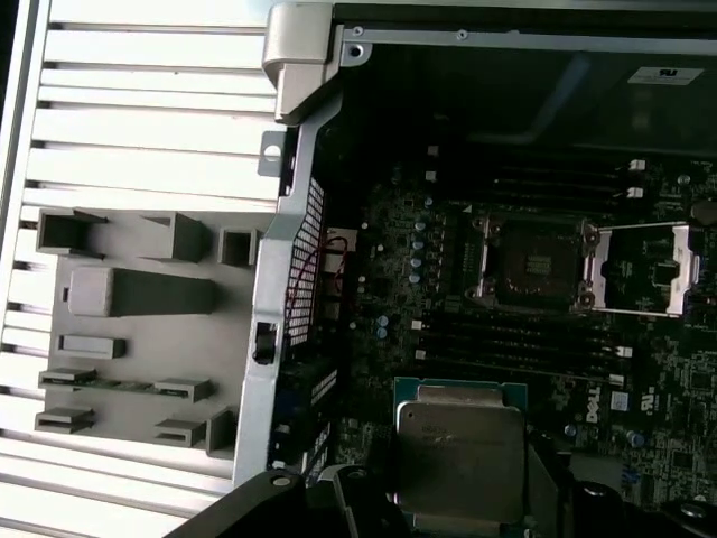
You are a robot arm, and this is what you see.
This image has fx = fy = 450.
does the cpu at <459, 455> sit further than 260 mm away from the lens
no

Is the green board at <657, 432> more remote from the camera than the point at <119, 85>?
no

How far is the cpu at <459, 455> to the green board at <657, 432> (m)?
Around 0.253 m, point to point.

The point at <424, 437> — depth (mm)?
It's roughly 143 mm from the lens.

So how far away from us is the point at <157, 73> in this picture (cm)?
Its depth is about 40.0 cm.

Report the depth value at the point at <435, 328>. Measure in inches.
Close to 12.9 in.

